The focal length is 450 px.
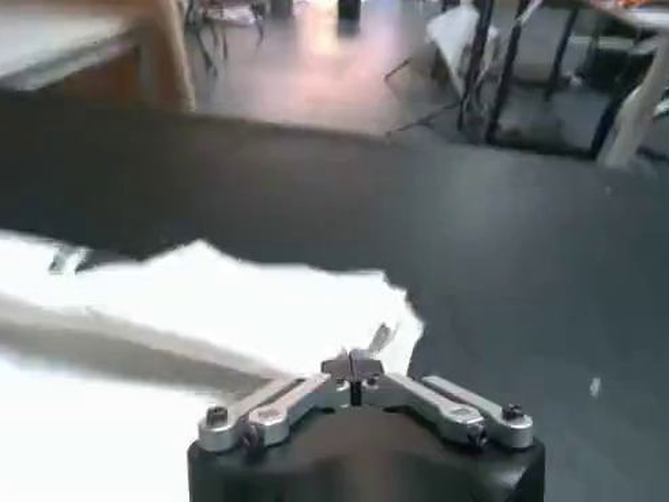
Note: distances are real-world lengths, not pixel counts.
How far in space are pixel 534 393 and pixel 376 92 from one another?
3.266 metres

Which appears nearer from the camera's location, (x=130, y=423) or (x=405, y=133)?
(x=130, y=423)

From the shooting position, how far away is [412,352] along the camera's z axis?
291 mm

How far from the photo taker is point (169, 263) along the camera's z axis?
1.132ft

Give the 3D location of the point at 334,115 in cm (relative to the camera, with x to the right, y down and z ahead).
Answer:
(-0.1, -88.1, 290.6)

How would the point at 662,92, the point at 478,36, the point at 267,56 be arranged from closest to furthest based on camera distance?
the point at 662,92, the point at 478,36, the point at 267,56

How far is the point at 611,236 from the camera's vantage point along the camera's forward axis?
0.397 meters

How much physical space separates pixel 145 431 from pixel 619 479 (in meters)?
0.253

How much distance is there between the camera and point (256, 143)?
529 millimetres

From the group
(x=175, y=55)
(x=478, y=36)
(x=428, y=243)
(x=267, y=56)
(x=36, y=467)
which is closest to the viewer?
(x=36, y=467)

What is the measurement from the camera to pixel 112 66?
1.140 meters

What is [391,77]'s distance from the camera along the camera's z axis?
3.546 metres

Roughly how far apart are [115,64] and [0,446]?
1.156m

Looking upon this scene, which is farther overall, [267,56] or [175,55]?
[267,56]

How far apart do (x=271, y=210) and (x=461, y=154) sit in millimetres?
240

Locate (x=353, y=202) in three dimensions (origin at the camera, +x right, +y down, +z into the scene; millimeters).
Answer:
(18, -47, 433)

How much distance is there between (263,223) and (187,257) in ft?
0.258

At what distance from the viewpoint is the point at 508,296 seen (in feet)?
1.096

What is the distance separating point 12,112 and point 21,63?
0.934ft

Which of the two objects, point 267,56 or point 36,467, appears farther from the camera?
point 267,56

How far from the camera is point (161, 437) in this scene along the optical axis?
9.28 inches

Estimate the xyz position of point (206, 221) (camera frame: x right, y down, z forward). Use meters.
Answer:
(-0.116, -0.026, 0.402)

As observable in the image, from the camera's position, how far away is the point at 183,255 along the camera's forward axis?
0.356 meters
